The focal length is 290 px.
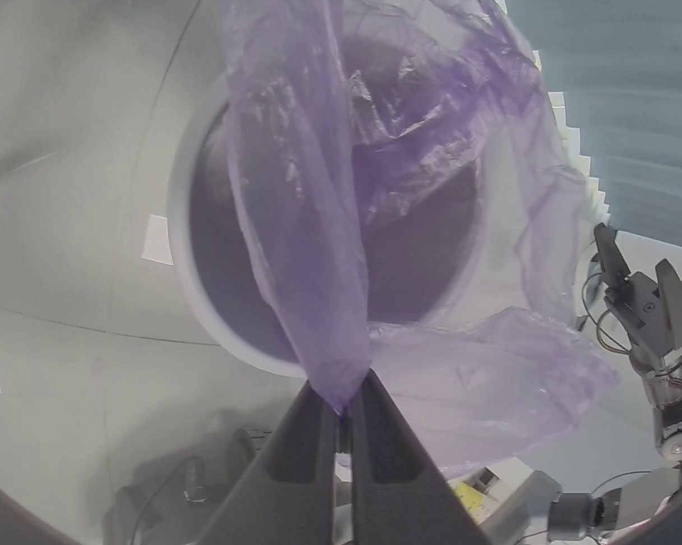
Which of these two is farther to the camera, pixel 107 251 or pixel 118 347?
pixel 118 347

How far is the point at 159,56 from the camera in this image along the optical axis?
0.24m

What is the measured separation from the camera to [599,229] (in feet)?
4.36

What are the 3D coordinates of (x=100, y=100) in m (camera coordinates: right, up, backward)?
(-0.267, 0.176, -0.224)

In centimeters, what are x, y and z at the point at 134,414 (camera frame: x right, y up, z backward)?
(-32.1, -23.8, -38.8)

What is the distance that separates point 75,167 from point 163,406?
0.37 m

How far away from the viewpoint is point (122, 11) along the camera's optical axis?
190mm

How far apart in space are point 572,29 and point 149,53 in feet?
2.35

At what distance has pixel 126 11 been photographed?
19.2 centimetres

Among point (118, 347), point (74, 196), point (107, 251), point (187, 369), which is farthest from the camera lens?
point (187, 369)

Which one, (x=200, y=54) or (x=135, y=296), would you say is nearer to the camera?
(x=200, y=54)

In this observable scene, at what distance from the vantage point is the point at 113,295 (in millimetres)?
315

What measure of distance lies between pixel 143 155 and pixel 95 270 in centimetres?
15.4

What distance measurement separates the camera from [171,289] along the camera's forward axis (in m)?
0.35

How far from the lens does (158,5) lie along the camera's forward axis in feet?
0.68

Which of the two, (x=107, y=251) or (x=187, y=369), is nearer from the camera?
(x=107, y=251)

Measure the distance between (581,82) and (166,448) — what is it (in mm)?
1154

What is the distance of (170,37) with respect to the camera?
23.3cm

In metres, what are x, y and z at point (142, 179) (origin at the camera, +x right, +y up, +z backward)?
(-0.232, 0.101, -0.285)

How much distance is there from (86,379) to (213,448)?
0.27 m

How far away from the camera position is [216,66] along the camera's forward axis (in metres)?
0.28

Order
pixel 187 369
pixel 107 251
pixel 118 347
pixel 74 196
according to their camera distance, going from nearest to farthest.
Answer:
pixel 74 196 < pixel 107 251 < pixel 118 347 < pixel 187 369

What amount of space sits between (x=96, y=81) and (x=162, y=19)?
10.4cm
